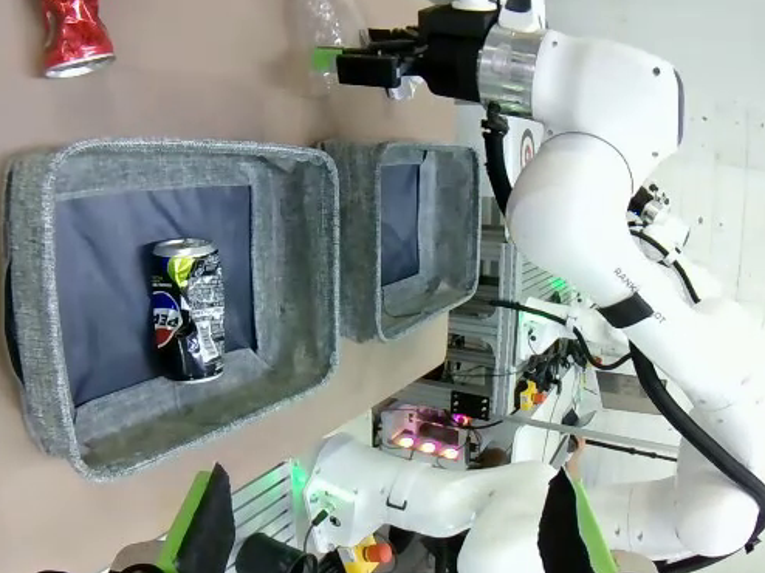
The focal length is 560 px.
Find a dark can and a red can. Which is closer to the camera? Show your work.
Dark can: at (188, 281), depth ≈ 42.5 cm
Red can: at (78, 48), depth ≈ 30.1 cm
Depths: 30.1 < 42.5
Closer to the camera: red can
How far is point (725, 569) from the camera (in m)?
2.940
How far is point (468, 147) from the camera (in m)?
0.740
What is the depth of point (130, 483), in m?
0.457
